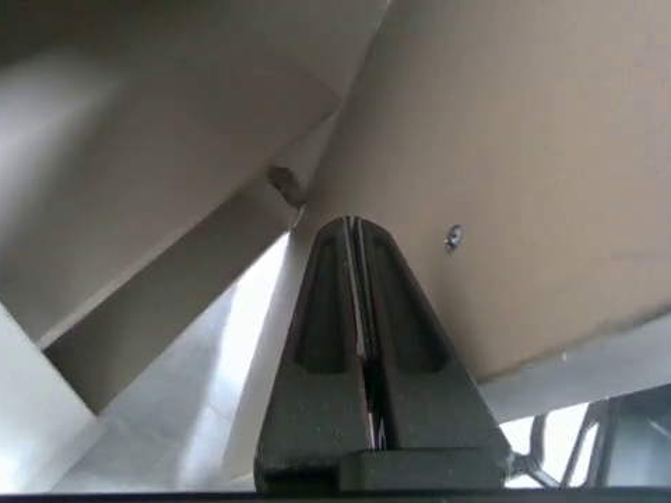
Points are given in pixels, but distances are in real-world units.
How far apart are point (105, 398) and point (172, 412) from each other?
0.148m

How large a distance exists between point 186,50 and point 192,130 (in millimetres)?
99

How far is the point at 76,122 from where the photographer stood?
0.381 metres

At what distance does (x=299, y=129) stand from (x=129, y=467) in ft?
1.677

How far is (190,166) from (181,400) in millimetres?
416

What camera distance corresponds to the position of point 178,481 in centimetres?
62.5

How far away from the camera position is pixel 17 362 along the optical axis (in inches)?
10.06

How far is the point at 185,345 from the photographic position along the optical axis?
27.86 inches

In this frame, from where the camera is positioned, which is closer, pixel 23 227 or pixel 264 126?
pixel 23 227

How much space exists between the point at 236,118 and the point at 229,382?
1.446ft

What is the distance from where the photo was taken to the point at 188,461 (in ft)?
2.088

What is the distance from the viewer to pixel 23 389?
0.283 metres

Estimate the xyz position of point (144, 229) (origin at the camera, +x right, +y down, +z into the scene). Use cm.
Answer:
(-15.5, -1.8, 36.1)

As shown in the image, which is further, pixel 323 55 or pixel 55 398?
pixel 323 55

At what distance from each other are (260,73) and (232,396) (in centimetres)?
48.4

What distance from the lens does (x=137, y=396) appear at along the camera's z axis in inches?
25.70

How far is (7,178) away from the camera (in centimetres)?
34.0

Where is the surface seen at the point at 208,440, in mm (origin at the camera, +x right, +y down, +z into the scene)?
(-189, 283, 663)

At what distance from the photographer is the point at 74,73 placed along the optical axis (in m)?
0.401

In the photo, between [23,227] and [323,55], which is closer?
[23,227]

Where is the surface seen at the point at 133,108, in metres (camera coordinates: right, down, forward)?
(-0.184, -0.130, 0.405)
